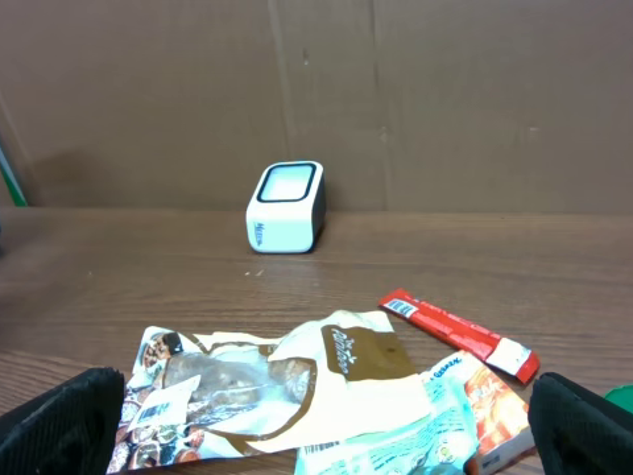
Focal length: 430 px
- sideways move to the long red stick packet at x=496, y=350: right: 13.4 centimeters
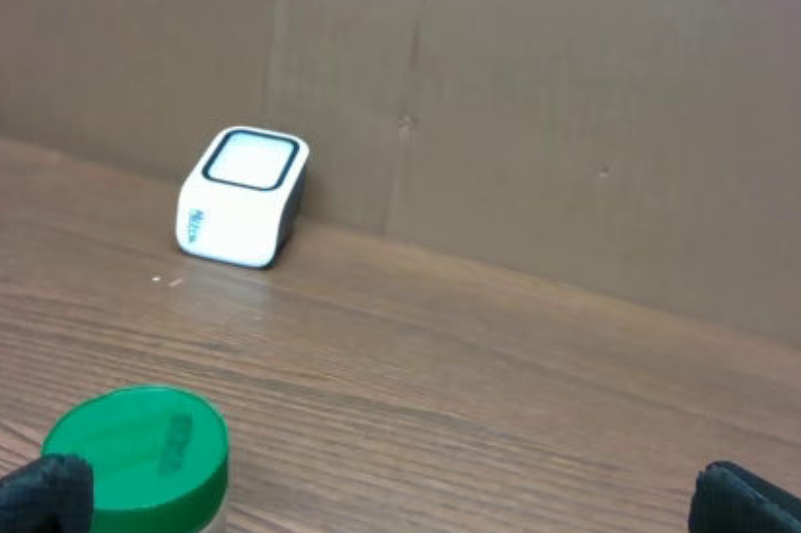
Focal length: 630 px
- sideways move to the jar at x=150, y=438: left: 9.2 centimeters
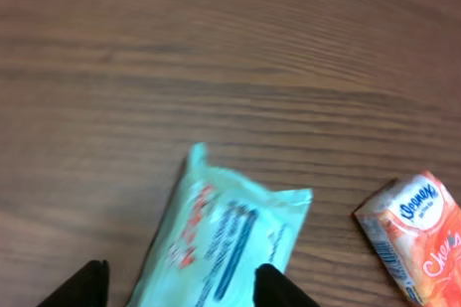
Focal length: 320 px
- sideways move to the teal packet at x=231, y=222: right: 2.5 centimeters
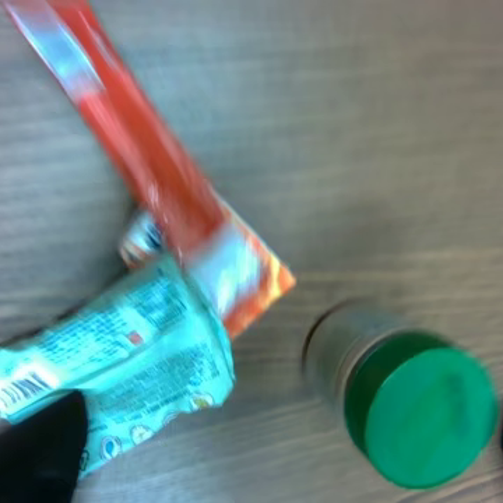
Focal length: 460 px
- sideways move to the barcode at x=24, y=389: left: 12.2 centimeters
